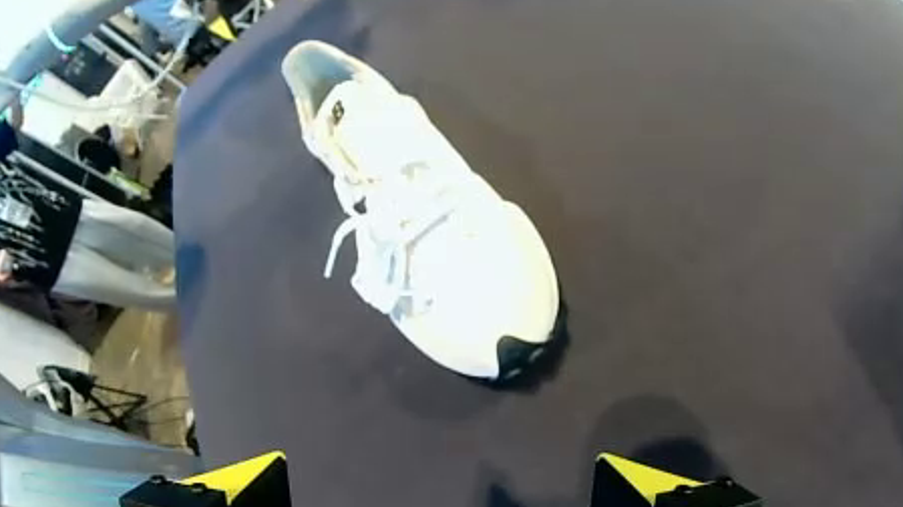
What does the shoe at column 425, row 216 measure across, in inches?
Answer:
3.5
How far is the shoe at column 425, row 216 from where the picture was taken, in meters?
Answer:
0.223
